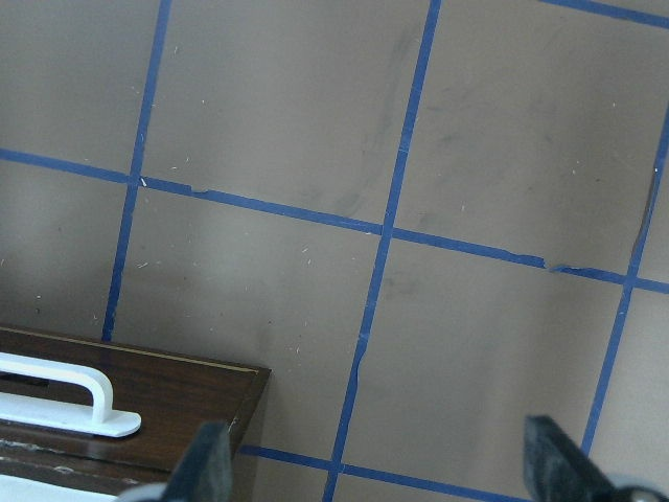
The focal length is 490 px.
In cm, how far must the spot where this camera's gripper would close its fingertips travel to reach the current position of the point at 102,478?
18.9

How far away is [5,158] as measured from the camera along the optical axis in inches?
17.96

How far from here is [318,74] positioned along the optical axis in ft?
1.468

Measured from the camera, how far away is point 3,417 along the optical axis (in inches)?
12.50

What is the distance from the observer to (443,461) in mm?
479

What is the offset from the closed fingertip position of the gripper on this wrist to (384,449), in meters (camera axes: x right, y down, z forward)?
(0.035, 0.136, 0.318)

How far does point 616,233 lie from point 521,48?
19.5 cm

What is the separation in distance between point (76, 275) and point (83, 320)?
4.4 centimetres

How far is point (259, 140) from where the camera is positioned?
45.3cm

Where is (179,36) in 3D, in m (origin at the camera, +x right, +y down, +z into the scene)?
(-0.144, -0.200, 0.445)

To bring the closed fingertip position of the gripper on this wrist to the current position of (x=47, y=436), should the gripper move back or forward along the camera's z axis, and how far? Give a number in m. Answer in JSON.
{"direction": "forward", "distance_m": 0.144}

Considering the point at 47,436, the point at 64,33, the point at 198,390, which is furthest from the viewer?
the point at 64,33

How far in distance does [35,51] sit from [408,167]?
1.191 ft

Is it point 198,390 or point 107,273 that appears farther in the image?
point 107,273

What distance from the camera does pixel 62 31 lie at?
1.463 feet

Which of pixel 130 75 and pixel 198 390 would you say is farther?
pixel 130 75

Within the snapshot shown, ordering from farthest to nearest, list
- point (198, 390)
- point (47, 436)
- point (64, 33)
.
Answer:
point (64, 33)
point (198, 390)
point (47, 436)

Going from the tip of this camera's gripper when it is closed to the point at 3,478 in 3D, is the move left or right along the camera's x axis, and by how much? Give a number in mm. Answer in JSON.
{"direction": "left", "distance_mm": 194}

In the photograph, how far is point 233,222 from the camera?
460 millimetres

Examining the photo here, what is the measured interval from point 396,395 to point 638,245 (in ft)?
0.890

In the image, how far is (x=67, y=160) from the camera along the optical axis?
456mm

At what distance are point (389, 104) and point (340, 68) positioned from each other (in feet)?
0.183

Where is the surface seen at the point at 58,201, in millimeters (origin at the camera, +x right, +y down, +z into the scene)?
(-264, -49, 459)

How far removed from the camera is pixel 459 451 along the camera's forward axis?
0.478m

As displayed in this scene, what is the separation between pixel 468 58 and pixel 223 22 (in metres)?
0.228

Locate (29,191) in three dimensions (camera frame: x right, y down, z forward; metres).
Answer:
(-0.290, -0.058, 0.459)
